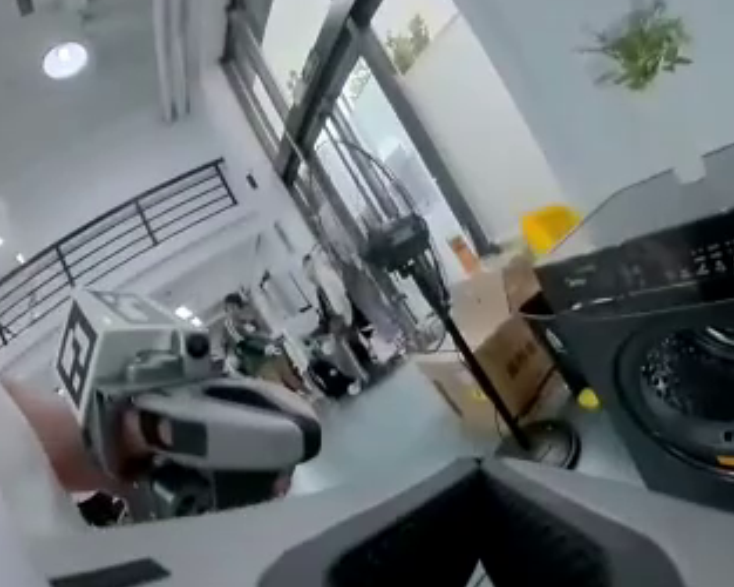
> how far away is point (491, 52) from point (707, 325)
I need it in m. Tell me briefly.
About 1.33 m, straight-line.
> Who's farther from the camera here, point (707, 325) or point (427, 151)? Tell me briefly.
Point (427, 151) lies farther out.
> Find the depth of point (528, 8). I need it in m. Tell me briefly.
About 0.97 m.
> How far does point (378, 390) lie from the point of view of this shot in m? Tell me briefly.
3.24 m.
> Which one is less deep in the scene, point (491, 52) or point (256, 163)? Tell me briefly.
Point (491, 52), by the look of it.
> Next, the distance between point (528, 8) and point (294, 31). I need it in m. Tell me briefly.
Straight line: 2.63 m.
> Compute the norm of the vector from point (378, 390) to point (427, 151). I need it in m. Tell me briefly.
2.11 m or so.
> Say whether point (294, 31) is located less than 5.7 m from the camera that shot this.
yes
